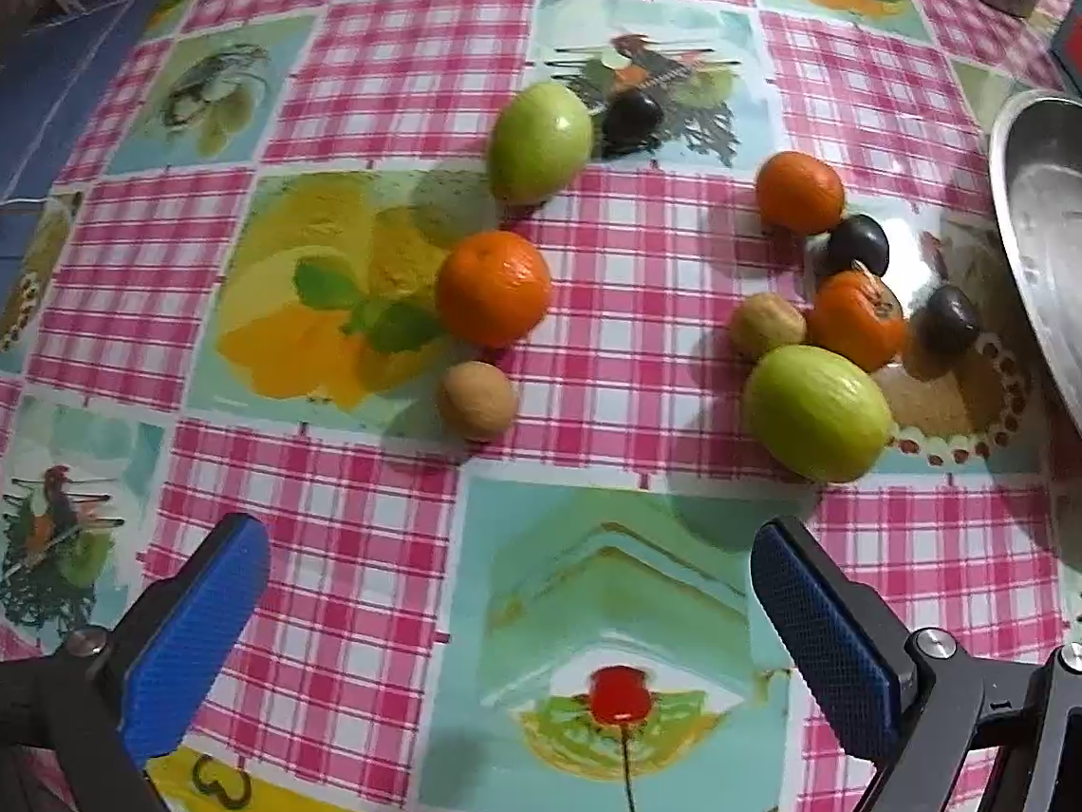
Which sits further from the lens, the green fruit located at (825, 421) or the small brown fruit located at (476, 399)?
The small brown fruit.

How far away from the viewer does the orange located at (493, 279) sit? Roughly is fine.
Estimated at 18 centimeters.

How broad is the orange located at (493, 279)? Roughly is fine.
Roughly 4 centimeters.

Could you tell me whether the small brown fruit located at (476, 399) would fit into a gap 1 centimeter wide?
No

